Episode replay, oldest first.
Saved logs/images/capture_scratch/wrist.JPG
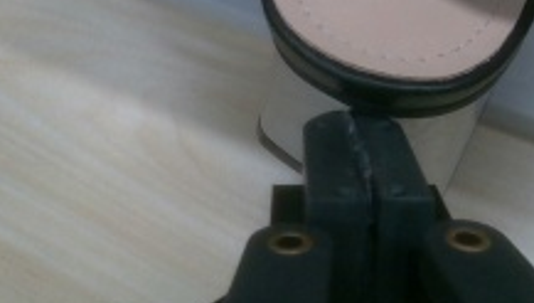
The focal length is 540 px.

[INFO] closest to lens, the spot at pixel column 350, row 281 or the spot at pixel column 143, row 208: the spot at pixel column 350, row 281
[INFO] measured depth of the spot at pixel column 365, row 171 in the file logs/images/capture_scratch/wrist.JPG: 8.3cm
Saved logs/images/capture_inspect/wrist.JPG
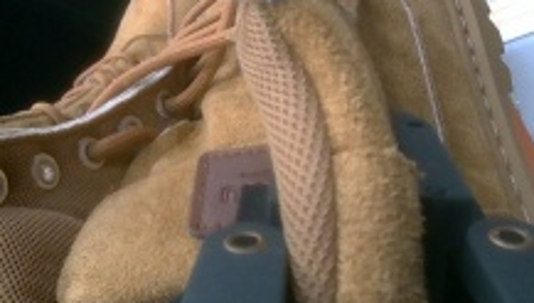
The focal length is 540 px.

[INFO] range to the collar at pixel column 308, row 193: 7.3cm
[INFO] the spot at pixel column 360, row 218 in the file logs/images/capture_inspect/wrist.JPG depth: 7.1cm
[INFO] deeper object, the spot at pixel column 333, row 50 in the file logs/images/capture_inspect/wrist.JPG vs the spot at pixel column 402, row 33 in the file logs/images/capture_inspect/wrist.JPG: the spot at pixel column 402, row 33 in the file logs/images/capture_inspect/wrist.JPG
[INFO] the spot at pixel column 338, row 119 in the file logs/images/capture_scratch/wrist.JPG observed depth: 9.6cm
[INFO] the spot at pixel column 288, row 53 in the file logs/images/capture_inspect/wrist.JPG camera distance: 7.9cm
